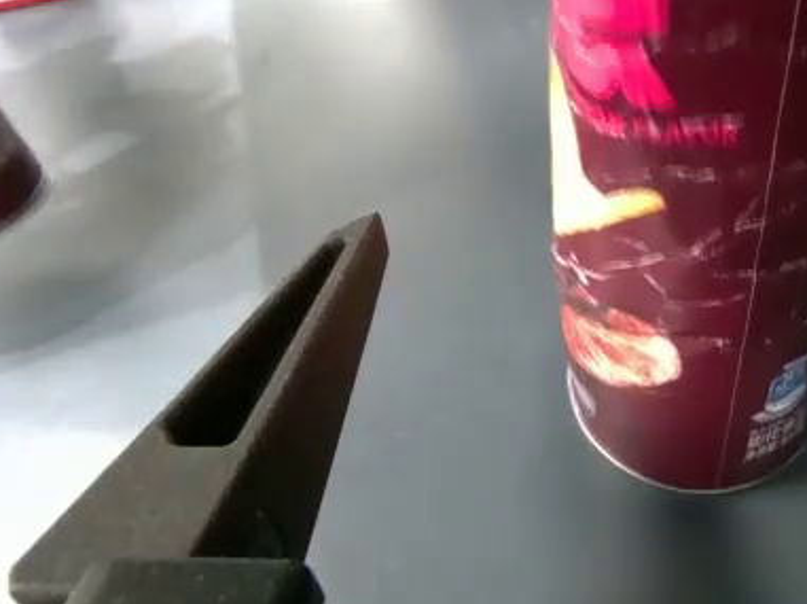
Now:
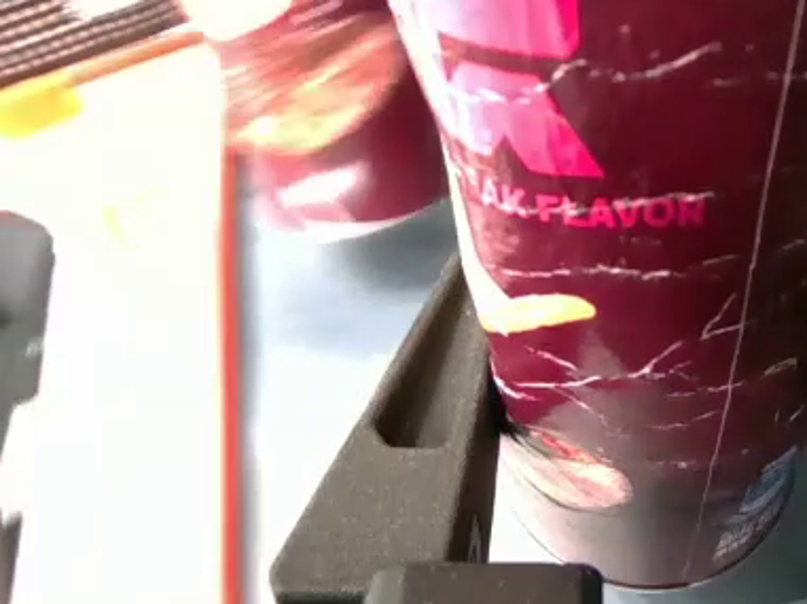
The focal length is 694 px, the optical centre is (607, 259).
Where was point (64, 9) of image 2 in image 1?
out of view
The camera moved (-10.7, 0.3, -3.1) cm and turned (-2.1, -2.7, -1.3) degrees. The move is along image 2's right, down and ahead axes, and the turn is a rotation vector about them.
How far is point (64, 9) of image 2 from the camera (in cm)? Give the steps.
In image 1: out of view, so can't triangulate
Estimated depth ≈ 56.3 cm
